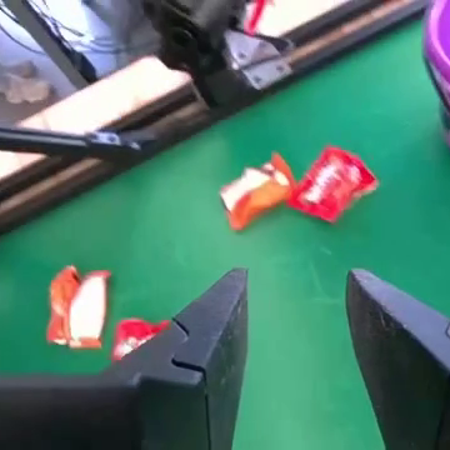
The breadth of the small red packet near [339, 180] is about 7.9cm.
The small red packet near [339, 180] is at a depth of 41.3cm.
